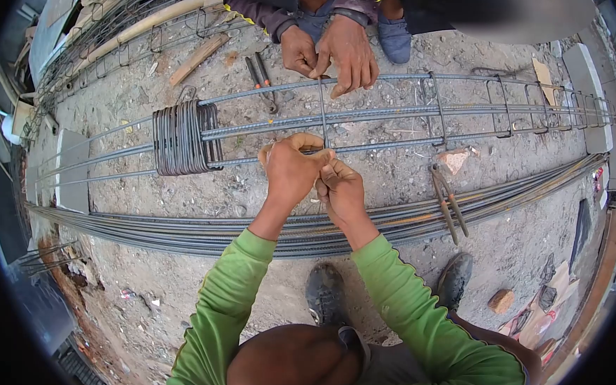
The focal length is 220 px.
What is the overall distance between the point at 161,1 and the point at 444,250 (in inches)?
61.41

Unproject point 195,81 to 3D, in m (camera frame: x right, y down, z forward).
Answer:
(-0.386, -0.352, 0.583)

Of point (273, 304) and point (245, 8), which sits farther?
point (273, 304)

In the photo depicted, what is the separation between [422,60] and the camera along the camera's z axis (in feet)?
1.659

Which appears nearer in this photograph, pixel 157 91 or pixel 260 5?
pixel 260 5

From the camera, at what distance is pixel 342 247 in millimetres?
528

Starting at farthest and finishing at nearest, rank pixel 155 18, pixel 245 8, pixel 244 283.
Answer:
1. pixel 155 18
2. pixel 245 8
3. pixel 244 283

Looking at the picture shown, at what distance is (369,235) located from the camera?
35.5cm

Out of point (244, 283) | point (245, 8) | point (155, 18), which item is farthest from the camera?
point (155, 18)

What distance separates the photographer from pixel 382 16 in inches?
16.57

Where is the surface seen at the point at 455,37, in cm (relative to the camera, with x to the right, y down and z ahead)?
(52.4, -51.5, 47.6)

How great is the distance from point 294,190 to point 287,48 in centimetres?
27.2

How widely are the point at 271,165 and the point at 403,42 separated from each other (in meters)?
0.558

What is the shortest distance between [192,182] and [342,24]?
573mm

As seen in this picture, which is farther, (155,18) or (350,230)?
(155,18)

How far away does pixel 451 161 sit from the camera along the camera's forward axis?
485 mm

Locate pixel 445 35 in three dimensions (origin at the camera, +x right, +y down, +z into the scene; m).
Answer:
(0.476, -0.511, 0.478)

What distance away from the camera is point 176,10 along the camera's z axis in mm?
491

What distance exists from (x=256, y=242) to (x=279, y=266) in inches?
12.02

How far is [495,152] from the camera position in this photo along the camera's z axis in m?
0.485

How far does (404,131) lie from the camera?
53.7 centimetres

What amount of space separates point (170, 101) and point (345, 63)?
63.2 centimetres

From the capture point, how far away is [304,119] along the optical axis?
0.358m
